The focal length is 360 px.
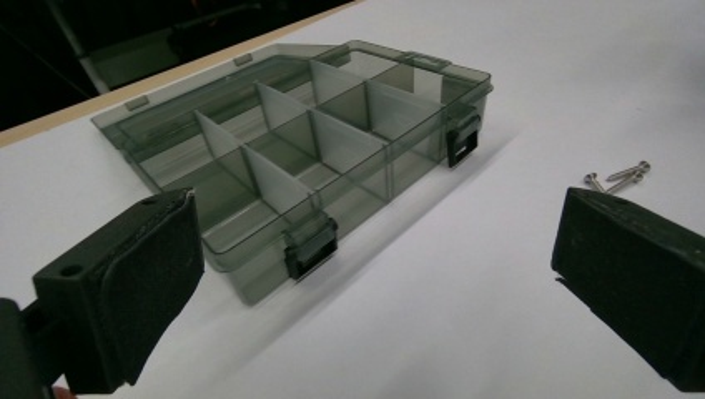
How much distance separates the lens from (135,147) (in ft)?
0.725

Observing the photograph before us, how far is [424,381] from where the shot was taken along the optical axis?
0.136 metres

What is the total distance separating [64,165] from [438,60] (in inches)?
11.67

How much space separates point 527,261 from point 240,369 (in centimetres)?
13.7

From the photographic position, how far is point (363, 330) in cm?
15.4

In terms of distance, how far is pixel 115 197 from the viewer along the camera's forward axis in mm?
243

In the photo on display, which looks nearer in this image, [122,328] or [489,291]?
[122,328]

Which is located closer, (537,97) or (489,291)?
(489,291)

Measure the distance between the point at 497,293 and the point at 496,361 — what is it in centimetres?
3.1

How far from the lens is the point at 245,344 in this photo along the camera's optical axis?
0.507 feet

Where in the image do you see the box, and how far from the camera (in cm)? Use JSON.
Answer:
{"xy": [306, 150], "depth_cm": 23.4}

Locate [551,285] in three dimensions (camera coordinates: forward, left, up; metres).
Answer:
(0.161, -0.089, -0.038)

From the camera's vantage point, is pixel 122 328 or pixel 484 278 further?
pixel 484 278

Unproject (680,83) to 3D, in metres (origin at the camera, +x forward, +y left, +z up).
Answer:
(0.274, -0.251, 0.089)

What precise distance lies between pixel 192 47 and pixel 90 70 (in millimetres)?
504

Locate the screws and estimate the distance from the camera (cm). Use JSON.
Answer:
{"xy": [621, 175], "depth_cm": 20.5}

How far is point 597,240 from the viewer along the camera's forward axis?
0.253 feet

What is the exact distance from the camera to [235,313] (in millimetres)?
167

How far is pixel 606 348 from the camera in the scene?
0.138 meters
